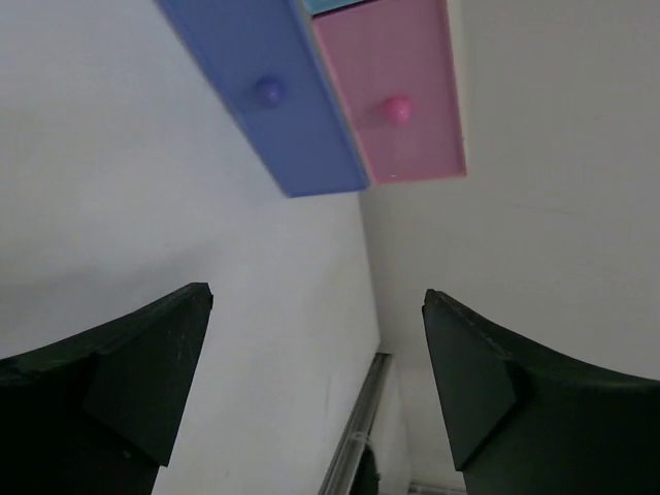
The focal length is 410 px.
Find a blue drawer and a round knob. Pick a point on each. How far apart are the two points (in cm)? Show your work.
Blue drawer: pixel (251, 45), depth ~ 24.6 cm
Round knob: pixel (269, 88), depth ~ 27.1 cm
Gap in the image plane ~ 1.8 cm
Depth gap = 27.1 - 24.6 = 2.5 cm
Distance = sqrt(gap in the image plane**2 + depth gap**2) = sqrt(1.8**2 + 2.5**2) = 3.1 cm
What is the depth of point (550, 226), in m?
0.565
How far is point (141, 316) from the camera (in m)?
0.108
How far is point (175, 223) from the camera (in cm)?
23.9
